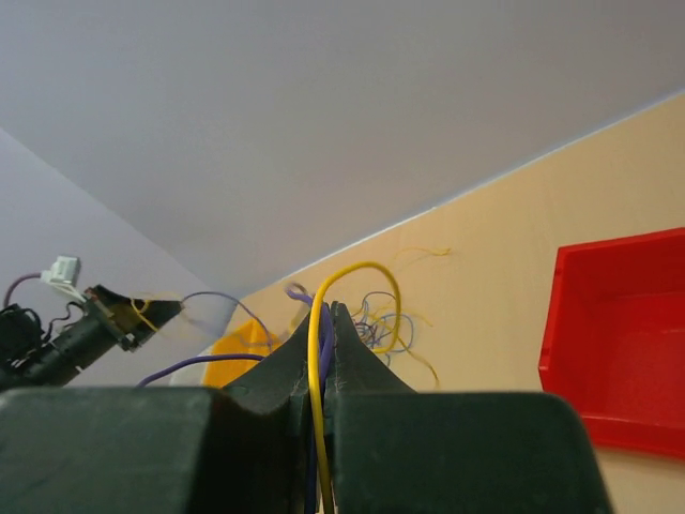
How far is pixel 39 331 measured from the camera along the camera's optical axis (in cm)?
52.8

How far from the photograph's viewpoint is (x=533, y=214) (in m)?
0.596

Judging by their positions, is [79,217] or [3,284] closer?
[3,284]

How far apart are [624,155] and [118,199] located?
974 millimetres

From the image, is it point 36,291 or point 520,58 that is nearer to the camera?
point 520,58

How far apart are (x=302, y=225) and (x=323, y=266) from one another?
0.320 feet

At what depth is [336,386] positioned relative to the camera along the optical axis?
0.257ft

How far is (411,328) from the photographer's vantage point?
601 mm

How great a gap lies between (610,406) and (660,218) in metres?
0.229

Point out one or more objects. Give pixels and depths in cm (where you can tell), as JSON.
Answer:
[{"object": "red bin", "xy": [621, 332], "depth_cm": 40.2}, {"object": "purple strand", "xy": [330, 341]}]

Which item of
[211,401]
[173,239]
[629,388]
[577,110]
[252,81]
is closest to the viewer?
[211,401]

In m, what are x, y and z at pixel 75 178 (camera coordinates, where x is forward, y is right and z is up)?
(0.924, -0.595, 0.180)

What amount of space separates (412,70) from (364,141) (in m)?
0.146

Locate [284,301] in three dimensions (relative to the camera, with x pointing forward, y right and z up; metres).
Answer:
(0.914, -0.131, -0.090)

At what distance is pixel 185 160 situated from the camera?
83.2 centimetres

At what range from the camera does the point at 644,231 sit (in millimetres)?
461

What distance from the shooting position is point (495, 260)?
1.916 ft

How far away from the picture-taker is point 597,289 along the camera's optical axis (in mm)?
424
